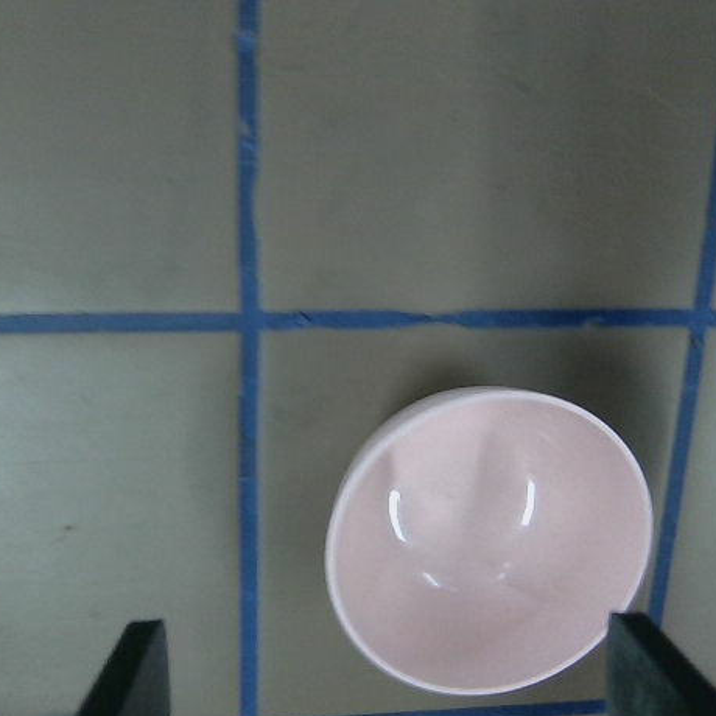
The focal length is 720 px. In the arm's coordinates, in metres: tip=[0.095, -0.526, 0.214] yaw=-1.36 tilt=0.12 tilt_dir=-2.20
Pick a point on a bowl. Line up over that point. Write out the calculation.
Bowl: pixel (492, 522)
Going straight down, the gripper lands at: (320, 411)
Gap right in the image ≈ 0.093 m
Gap up in the image ≈ -0.065 m
Image right, in the arm's axes = (cos(yaw), sin(yaw)) = (cos(-1.36), sin(-1.36)) = (0.209, -0.978)
Image up, in the arm's axes = (-sin(yaw), cos(yaw)) = (0.978, 0.209)
Move = gap right × image right + gap up × image up = 0.093 × (0.209, -0.978) + (-0.065) × (0.978, 0.209) = (-0.044, -0.105) m
Goal = tip + move = (0.095, -0.526) + (-0.044, -0.105) = (0.051, -0.631) m
Length of the move = √((-0.044)² + (-0.105)²) = 0.114 m
Lined up to begin with (within 0.02 m)? 0.114 ≥ 0.02, so no
